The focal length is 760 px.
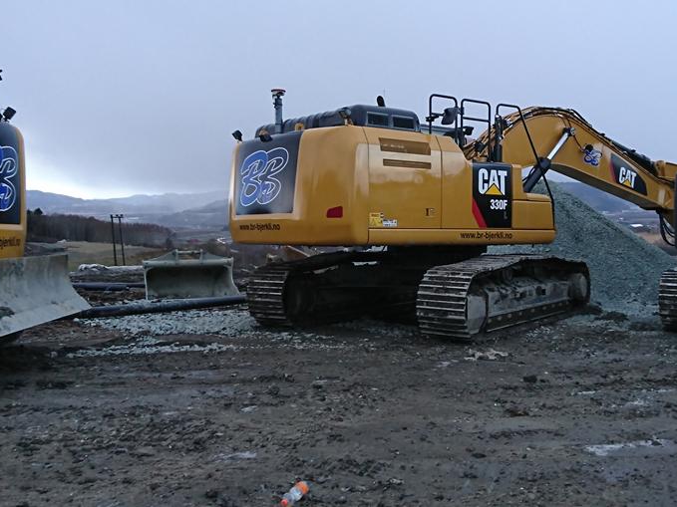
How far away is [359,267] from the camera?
8.91 metres

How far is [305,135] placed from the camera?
743 cm

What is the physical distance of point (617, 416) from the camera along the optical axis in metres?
4.67

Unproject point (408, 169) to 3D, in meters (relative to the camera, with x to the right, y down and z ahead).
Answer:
(0.69, -0.83, 7.52)

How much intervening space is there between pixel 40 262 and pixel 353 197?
2815 millimetres

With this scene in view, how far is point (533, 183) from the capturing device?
9.04m

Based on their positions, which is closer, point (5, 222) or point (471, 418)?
point (471, 418)

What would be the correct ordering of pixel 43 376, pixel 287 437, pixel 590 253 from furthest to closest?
1. pixel 590 253
2. pixel 43 376
3. pixel 287 437

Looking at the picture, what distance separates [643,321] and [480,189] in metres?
2.53

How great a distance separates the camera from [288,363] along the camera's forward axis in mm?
6536

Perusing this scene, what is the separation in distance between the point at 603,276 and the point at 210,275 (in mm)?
5709

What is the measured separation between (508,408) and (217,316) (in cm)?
523

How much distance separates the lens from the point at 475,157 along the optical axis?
8450 mm

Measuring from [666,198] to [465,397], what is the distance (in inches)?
241

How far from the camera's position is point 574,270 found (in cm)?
966

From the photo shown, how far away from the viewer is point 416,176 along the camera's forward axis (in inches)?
298

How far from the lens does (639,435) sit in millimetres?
4270

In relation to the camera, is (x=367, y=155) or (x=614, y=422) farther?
(x=367, y=155)

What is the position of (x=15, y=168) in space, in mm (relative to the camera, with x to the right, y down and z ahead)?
(-2675, -703, 6442)

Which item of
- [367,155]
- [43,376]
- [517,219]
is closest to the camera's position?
[43,376]

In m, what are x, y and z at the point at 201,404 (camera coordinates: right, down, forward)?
(-0.91, 1.01, 5.15)

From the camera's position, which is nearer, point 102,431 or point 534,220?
point 102,431

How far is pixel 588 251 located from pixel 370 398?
7.35m
